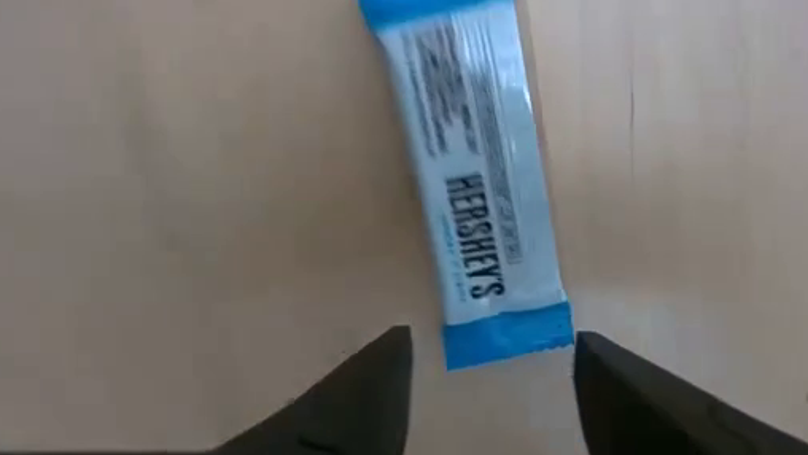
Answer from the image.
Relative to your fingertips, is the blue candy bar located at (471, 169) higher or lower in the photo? higher
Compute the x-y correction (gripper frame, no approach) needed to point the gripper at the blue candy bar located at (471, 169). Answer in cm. 0.6 cm to the left, 3.4 cm up
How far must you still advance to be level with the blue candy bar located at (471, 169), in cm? 2.2 cm
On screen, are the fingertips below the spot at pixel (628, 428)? no
